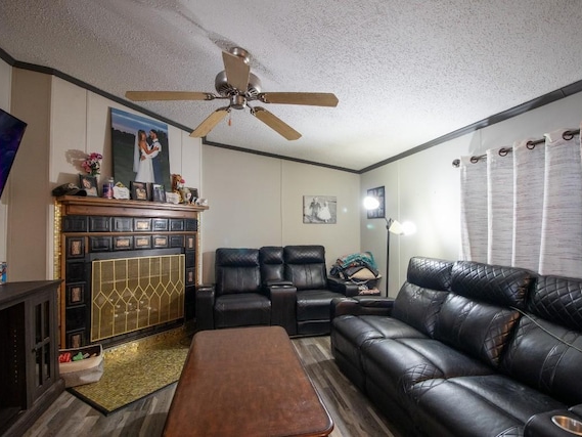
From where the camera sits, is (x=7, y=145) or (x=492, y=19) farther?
(x=7, y=145)

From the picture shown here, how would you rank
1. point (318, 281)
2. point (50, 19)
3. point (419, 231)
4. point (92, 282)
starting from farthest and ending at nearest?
point (318, 281)
point (419, 231)
point (92, 282)
point (50, 19)

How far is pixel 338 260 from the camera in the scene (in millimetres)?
4236

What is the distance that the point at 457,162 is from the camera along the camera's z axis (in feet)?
8.64

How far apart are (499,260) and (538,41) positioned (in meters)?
1.65

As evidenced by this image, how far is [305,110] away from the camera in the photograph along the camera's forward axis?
2595mm

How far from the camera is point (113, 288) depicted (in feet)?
8.65

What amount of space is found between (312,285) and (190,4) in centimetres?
331

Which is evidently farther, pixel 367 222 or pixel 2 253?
pixel 367 222

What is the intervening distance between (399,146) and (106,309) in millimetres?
3778

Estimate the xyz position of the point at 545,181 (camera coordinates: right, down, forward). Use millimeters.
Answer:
(1882, -272, 1879)

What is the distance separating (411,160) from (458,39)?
1998mm

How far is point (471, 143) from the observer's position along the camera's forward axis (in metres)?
2.60

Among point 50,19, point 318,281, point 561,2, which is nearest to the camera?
point 561,2

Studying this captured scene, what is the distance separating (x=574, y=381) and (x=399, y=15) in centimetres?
209

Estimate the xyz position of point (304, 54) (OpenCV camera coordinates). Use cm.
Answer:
(10, -113, 180)

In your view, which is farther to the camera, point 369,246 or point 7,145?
point 369,246

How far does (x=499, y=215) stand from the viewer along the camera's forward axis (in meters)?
2.26

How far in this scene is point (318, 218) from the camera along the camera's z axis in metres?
4.41

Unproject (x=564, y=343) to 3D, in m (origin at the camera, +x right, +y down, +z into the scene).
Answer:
(1.51, 0.69, 1.41)

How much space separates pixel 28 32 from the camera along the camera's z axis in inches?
72.3

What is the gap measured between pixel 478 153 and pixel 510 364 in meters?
1.89

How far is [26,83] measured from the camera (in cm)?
221
